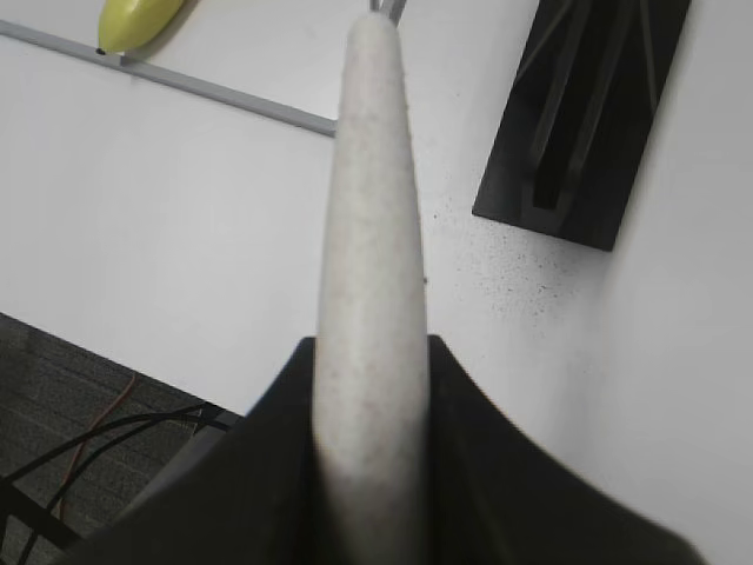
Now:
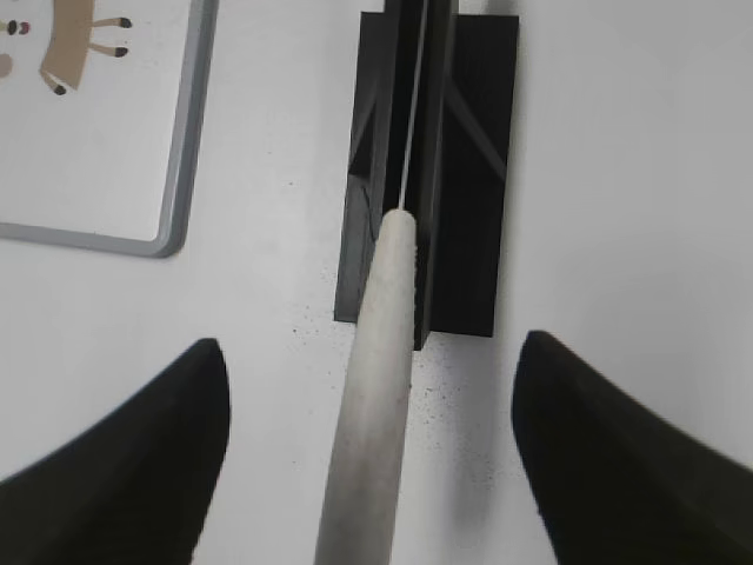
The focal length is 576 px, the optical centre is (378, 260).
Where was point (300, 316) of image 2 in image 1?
[443, 205]
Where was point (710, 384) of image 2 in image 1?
out of view
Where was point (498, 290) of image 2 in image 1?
[625, 214]
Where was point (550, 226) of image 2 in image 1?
[686, 166]
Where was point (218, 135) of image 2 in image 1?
[406, 45]
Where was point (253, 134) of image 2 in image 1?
[436, 48]
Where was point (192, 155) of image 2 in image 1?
hidden
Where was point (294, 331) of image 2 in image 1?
[435, 217]
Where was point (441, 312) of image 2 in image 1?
[571, 225]
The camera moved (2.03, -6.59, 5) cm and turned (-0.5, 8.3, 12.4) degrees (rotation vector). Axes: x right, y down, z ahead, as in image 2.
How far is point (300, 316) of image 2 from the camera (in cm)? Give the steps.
Match in image 1: (443, 205)
Lens distortion: small
Without the rotation = (443, 205) rotated by (0.5, -8.3, -12.4) degrees = (346, 197)
Shift in y = 197 - 316 = -119 px
Pixels from centre = 197 - 260 = -63 px
Depth = (focal length * move down - pixels from centre * move ahead) / shift = (576 * (-6.59) - (-63) * 5) / (-119) = (-3795.84 - (-315)) / (-119) = -3480.84 / (-119) = 29.3 cm
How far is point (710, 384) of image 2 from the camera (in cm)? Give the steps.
Match in image 1: out of view, so can't triangulate
Depth ~ 27.0 cm
